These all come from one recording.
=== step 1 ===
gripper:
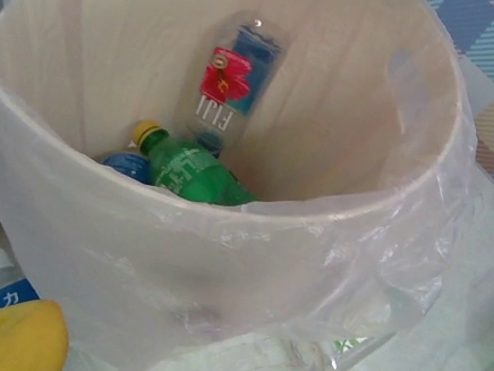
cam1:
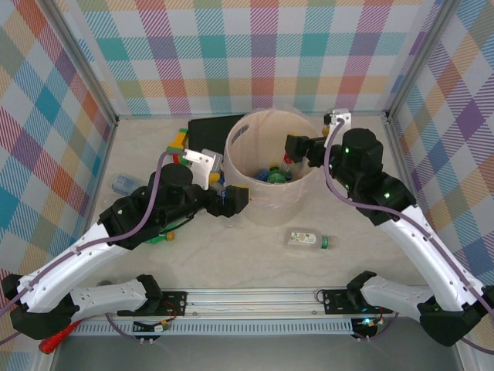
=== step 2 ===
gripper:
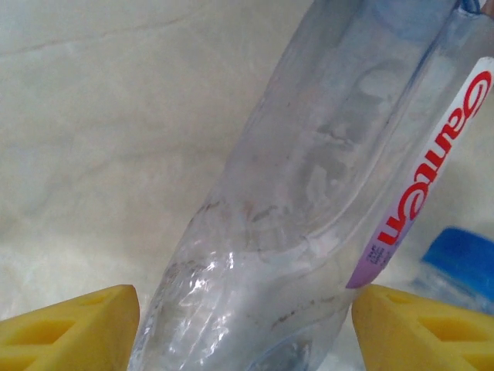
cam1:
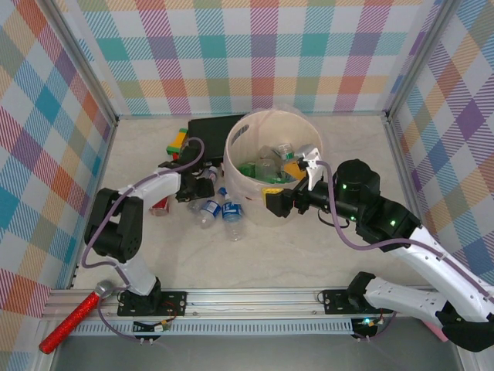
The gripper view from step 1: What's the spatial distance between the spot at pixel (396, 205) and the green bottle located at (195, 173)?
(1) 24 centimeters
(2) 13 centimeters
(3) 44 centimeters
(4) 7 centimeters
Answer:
1
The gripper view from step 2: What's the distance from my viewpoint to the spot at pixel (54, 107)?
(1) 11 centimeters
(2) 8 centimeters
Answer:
1
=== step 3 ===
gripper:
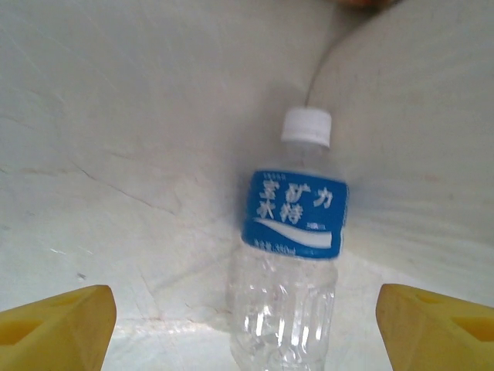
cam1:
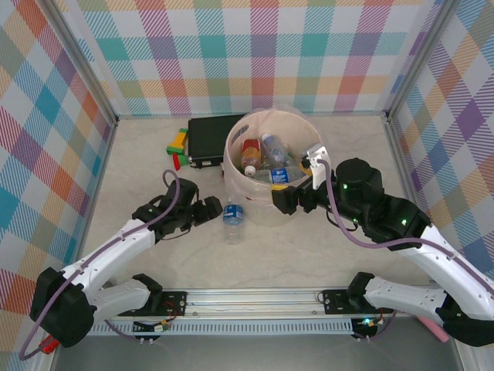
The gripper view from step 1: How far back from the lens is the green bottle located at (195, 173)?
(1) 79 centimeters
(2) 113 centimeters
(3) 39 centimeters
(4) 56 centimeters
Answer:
3
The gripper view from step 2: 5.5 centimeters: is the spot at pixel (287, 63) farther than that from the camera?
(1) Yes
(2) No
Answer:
1
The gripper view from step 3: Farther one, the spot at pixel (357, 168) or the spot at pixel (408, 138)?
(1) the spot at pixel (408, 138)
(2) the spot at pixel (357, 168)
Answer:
2
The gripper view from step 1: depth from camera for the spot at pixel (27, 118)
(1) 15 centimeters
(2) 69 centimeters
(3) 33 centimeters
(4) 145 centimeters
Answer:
1
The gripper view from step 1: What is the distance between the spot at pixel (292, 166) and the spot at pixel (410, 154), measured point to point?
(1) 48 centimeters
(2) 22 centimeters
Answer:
2
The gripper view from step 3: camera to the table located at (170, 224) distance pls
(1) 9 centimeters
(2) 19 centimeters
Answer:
2
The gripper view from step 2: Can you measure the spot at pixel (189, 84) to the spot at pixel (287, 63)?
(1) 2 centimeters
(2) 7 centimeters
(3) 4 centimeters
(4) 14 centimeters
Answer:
3
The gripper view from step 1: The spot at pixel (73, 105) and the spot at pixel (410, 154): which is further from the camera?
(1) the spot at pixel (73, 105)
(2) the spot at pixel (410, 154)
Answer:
1
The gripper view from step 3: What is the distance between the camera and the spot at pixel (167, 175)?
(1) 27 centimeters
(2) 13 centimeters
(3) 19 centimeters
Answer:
3
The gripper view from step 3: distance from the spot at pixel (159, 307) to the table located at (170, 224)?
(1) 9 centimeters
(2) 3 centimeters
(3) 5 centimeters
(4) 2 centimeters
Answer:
3
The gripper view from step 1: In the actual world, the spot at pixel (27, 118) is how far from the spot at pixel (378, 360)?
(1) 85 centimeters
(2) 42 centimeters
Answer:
2
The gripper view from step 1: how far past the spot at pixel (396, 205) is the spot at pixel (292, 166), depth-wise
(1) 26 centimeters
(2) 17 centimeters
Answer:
1
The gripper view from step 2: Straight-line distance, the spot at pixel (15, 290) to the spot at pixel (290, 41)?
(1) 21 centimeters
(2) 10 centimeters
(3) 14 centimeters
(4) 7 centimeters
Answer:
3
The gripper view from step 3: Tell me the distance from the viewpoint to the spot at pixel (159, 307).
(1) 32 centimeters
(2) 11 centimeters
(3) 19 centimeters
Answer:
3
